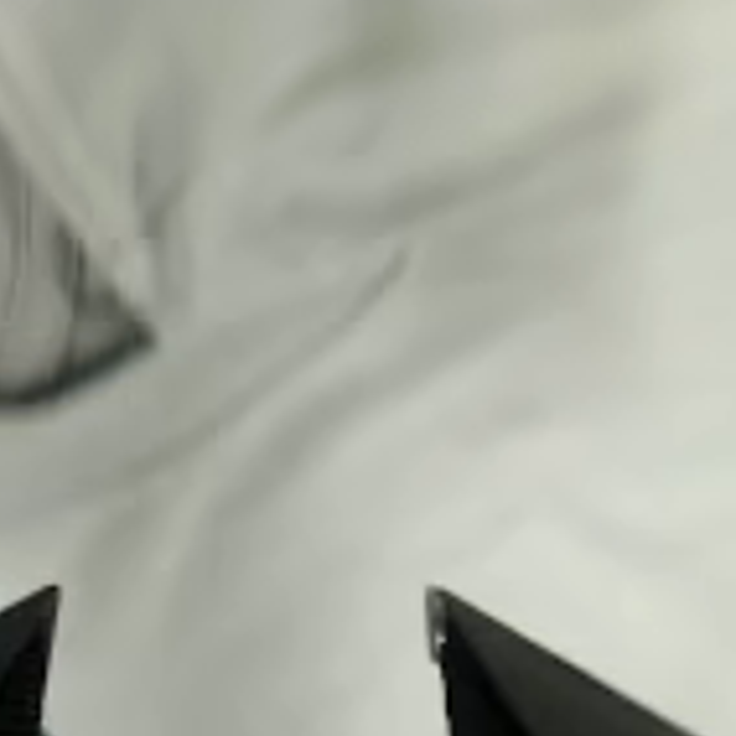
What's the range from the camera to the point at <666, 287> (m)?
0.240m
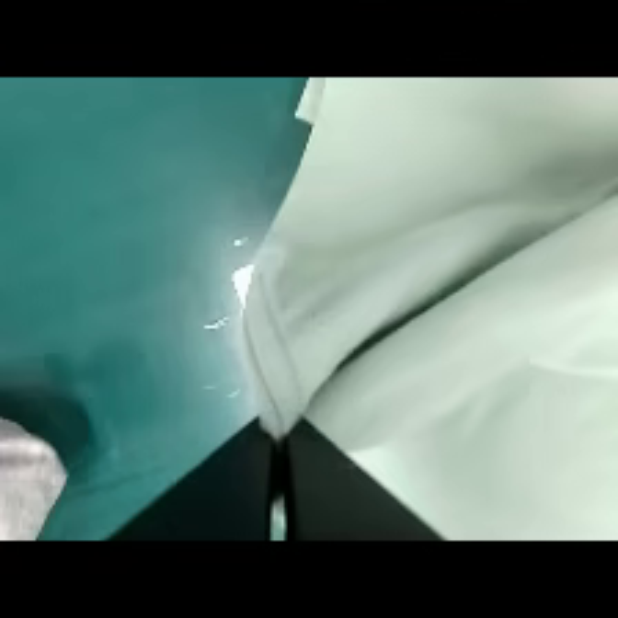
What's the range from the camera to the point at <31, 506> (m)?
0.289m
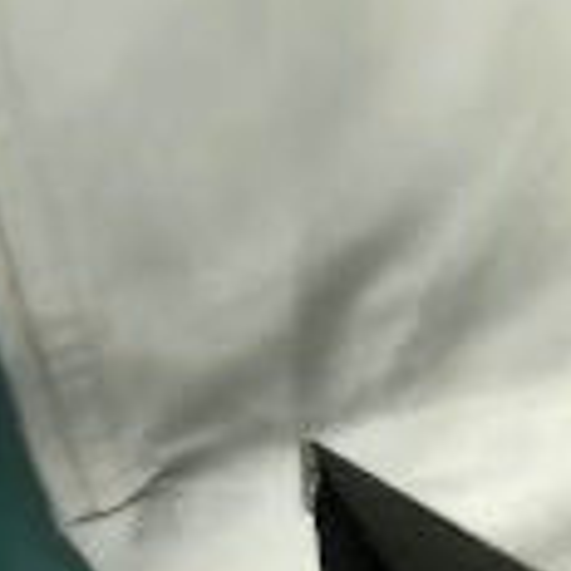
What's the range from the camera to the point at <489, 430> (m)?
0.200m
